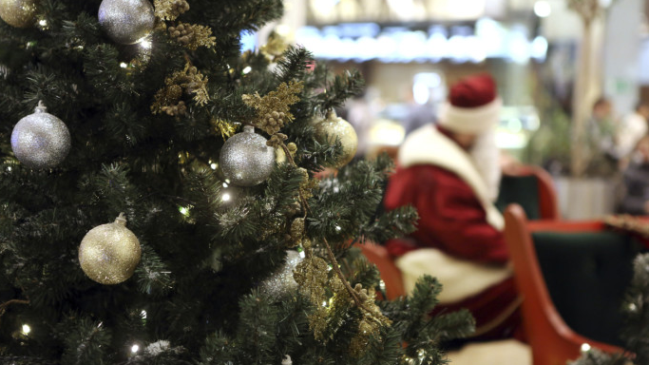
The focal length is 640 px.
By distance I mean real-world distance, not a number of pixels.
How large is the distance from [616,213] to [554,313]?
200 inches

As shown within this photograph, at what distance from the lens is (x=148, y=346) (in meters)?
1.08

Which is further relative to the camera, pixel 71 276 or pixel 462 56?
pixel 462 56

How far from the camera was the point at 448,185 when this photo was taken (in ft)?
11.3

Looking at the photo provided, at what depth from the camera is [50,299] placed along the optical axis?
116cm

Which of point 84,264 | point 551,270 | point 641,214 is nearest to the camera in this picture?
point 84,264

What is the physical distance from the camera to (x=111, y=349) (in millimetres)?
1111

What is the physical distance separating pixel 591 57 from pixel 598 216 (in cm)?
170

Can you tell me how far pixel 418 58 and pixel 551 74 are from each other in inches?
102

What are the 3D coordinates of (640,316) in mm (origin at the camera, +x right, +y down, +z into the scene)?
(792, 334, 1609)

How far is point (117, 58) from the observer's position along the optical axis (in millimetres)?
1087

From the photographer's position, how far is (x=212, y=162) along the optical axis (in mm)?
1177

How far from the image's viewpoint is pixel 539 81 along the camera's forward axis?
9967mm

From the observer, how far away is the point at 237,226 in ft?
3.25

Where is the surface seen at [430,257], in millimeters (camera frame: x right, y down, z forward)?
(556, 390, 3362)

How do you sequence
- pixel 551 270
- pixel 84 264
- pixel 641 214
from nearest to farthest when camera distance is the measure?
1. pixel 84 264
2. pixel 551 270
3. pixel 641 214

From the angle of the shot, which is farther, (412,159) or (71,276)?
(412,159)

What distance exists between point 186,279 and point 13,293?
34cm

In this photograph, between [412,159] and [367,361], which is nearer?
[367,361]

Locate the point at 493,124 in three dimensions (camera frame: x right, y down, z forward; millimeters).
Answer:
(1003, -341, 3814)

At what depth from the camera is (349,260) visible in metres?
1.36

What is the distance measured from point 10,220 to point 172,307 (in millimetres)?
303

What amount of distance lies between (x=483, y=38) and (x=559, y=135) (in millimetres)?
4198
